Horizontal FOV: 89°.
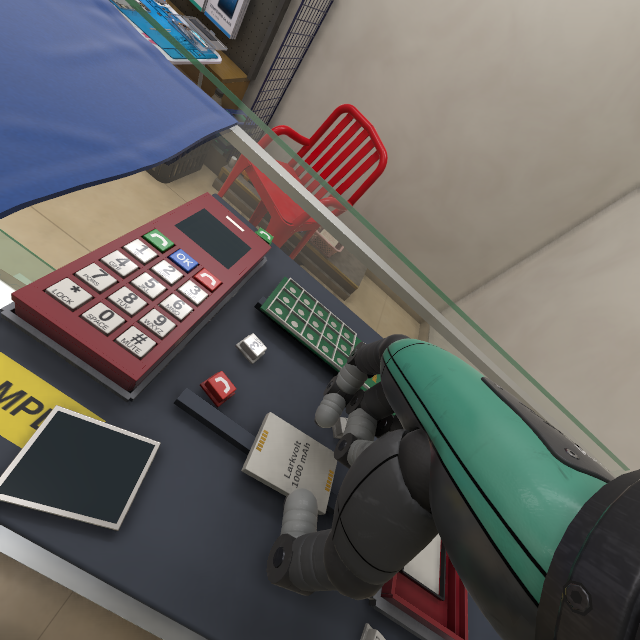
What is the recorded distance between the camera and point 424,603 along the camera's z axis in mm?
192

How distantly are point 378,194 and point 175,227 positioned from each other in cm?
184.1

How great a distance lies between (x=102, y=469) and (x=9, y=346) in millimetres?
68

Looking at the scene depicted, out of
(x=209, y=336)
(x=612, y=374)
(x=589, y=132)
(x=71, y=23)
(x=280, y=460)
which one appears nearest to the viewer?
(x=280, y=460)

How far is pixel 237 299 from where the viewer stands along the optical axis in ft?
0.756

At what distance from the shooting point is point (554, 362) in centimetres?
121.1

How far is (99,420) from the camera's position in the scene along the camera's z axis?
0.143m

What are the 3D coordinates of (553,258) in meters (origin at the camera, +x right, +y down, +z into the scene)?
(1.174, -0.309, 1.623)

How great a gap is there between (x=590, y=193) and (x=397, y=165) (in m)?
0.929

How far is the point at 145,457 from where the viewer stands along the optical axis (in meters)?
0.146

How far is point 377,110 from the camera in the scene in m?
1.625

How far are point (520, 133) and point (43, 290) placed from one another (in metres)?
1.918

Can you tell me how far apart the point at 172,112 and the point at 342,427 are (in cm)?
32.6

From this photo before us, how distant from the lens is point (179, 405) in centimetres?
16.8

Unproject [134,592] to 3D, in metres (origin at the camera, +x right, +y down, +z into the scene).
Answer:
(-0.072, 0.106, 0.126)

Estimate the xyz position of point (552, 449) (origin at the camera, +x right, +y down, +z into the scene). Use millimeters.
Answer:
(53, 30, 74)

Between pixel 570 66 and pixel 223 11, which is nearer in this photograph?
pixel 570 66

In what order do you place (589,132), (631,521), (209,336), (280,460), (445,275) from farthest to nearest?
(445,275)
(589,132)
(209,336)
(280,460)
(631,521)

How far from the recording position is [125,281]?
0.553ft

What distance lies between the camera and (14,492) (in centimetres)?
11.7

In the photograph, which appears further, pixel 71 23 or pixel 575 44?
pixel 575 44

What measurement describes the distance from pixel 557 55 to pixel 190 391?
1905 millimetres

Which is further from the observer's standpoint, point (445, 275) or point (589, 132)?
point (445, 275)
